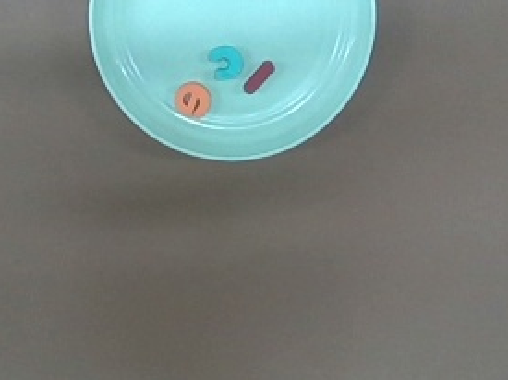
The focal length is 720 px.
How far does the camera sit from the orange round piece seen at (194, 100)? 524 millimeters
